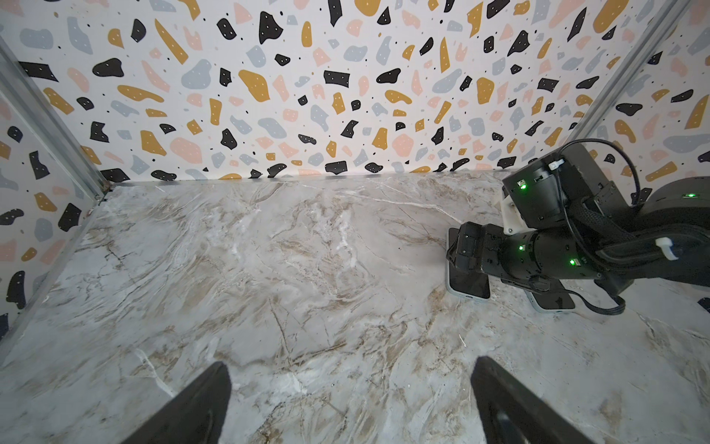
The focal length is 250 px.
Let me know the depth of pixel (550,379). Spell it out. Thirty-six centimetres
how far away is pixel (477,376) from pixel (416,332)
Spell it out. Thirty-one centimetres
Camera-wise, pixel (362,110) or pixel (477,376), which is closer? Pixel (477,376)
